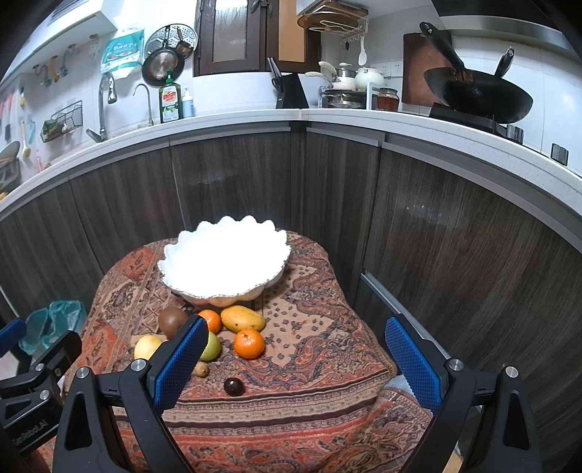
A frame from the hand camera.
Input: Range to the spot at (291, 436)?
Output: 0.204 metres, roughly.
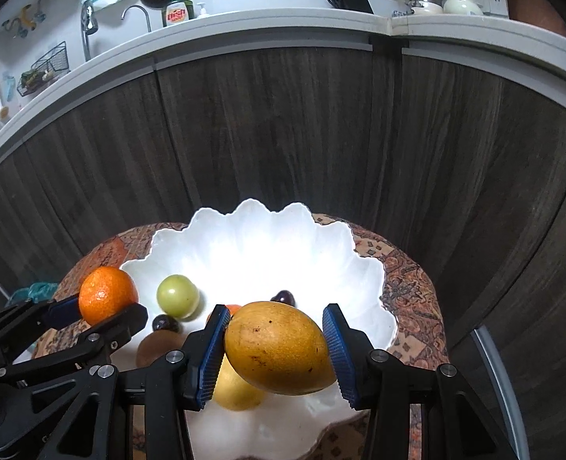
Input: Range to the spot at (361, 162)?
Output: 0.507 metres, roughly.
